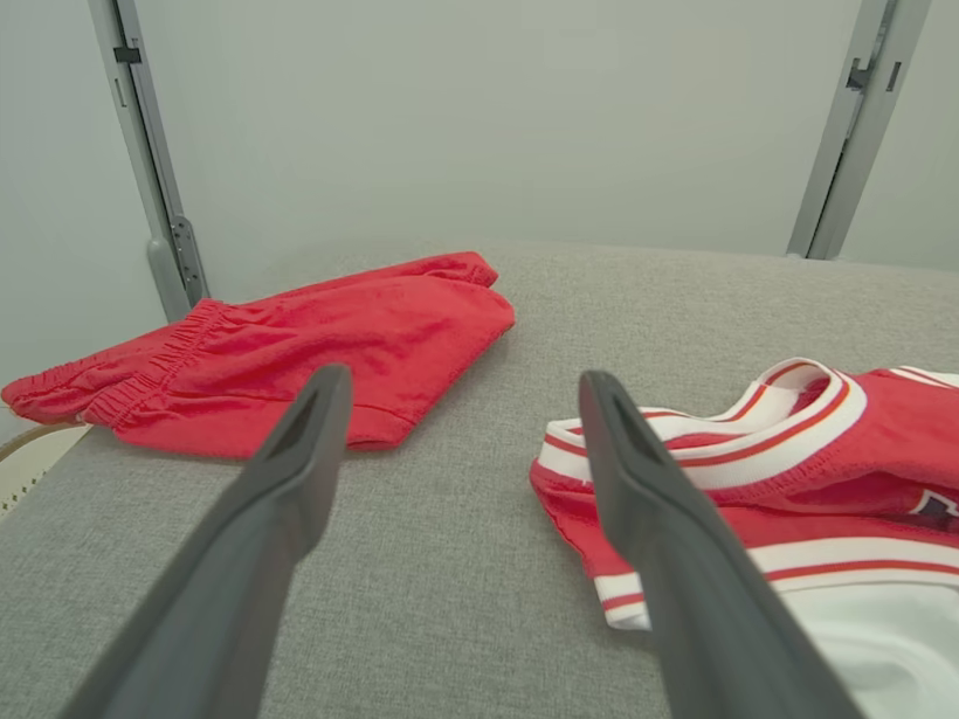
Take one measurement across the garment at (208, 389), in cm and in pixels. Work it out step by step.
Physical size: about 27.3 cm
Edges: (37, 421), (498, 336)
Apparent size = sqrt((498 - 37)^2 + (421 - 336)^2) = 469 px
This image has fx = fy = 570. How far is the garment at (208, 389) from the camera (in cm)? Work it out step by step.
Depth = focal length * physical size / apparent size = 570 * 27.3 / 469 = 33.2 cm
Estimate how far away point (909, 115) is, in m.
0.713
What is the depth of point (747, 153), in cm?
77.5
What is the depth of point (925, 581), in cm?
20.1
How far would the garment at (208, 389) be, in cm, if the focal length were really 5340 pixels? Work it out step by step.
Depth = focal length * physical size / apparent size = 5340 * 27.3 / 469 = 310.8 cm
